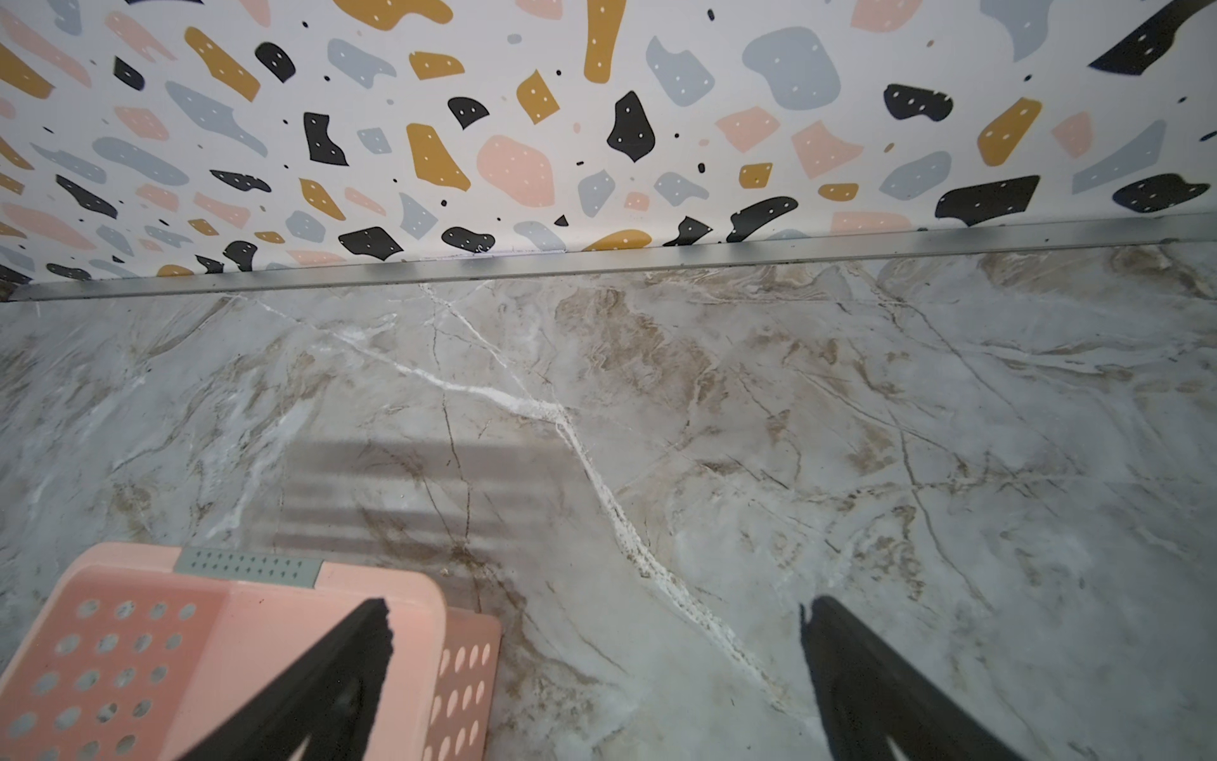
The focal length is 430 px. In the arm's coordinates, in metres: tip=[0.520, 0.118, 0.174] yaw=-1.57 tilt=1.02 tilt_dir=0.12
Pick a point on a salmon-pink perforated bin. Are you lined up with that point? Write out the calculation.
Salmon-pink perforated bin: at (162, 635)
Where the gripper would land, going straight down: (653, 634)
Offset right in the picture ~ -0.267 m
Offset up in the picture ~ 0.002 m
Picture right, in the arm's axes = (cos(yaw), sin(yaw)) = (cos(-1.57), sin(-1.57)) = (0.001, -1.000)
Picture up, in the arm's axes = (-sin(yaw), cos(yaw)) = (1.000, 0.001)
Move = offset right * picture right + offset up * picture up = -0.267 * (0.001, -1.000) + 0.002 * (1.000, 0.001) = (0.002, 0.267) m
Goal = tip + move = (0.520, 0.118) + (0.002, 0.267) = (0.522, 0.385) m
Length of the move = sqrt(0.002**2 + 0.267**2) = 0.267 m
Lined up (within 0.02 m)? 0.267 >= 0.02, so no
